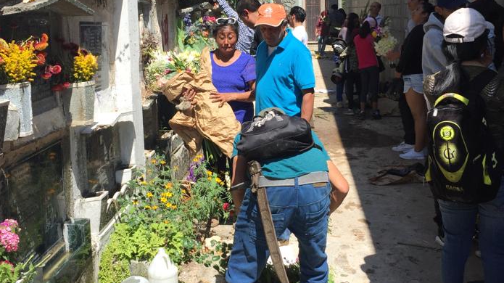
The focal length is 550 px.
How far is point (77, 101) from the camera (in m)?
3.812
